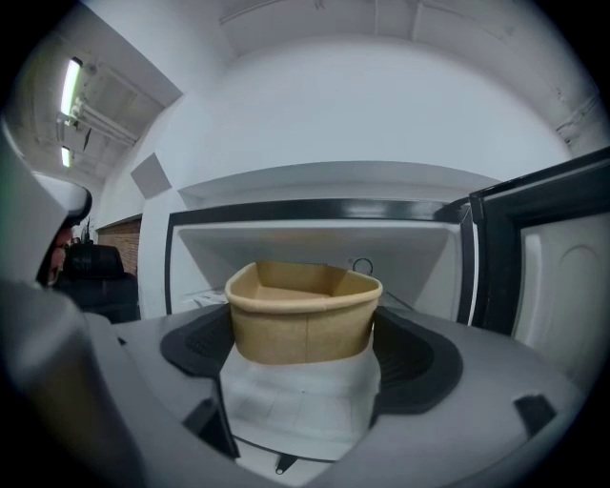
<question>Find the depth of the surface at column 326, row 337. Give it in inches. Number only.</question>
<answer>2.5</answer>
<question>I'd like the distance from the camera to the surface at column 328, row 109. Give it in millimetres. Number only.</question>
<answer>441</answer>
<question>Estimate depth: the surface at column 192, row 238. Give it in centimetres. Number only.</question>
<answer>19.9</answer>
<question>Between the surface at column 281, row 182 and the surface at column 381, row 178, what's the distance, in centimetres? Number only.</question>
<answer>39.6</answer>
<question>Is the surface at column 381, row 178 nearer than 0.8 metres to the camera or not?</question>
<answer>yes</answer>
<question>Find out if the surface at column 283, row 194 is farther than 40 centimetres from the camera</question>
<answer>yes</answer>
